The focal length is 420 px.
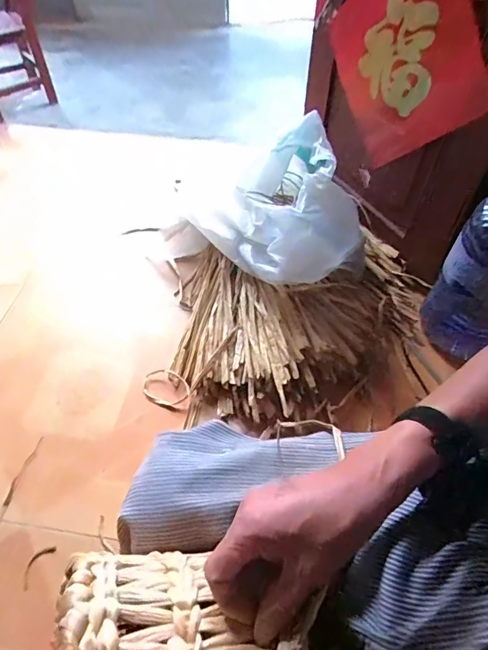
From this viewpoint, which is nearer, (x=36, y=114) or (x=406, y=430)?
(x=406, y=430)

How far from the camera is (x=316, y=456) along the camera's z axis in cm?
44.2

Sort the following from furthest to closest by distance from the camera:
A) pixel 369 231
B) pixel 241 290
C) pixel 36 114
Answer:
pixel 36 114 > pixel 369 231 > pixel 241 290

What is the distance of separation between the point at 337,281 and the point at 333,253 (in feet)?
0.230

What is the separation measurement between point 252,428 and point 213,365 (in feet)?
0.563

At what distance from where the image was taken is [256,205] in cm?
96.4

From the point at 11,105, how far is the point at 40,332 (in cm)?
145.8

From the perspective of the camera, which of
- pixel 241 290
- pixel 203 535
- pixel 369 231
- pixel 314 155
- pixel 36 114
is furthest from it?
pixel 36 114

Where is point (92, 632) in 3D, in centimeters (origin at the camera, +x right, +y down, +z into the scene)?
(-10.3, 20.9, 28.1)

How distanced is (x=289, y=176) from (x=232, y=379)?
1.891 ft

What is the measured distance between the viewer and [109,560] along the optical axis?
350 millimetres

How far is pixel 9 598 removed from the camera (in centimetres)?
76.7

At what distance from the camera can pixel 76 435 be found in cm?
94.8

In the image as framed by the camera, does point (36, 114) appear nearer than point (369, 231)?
No

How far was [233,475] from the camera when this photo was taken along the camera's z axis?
427 mm

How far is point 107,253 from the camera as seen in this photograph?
127.5 cm

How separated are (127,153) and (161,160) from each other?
6.76 inches

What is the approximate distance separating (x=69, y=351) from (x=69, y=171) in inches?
36.78

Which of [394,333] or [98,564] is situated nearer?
[98,564]

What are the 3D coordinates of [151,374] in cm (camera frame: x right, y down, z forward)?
(-22.6, 12.2, 101.9)

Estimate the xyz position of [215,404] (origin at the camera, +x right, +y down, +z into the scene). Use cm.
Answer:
(-6.7, 18.9, 98.4)

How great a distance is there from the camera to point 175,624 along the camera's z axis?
0.301 meters

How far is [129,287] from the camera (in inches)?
47.66
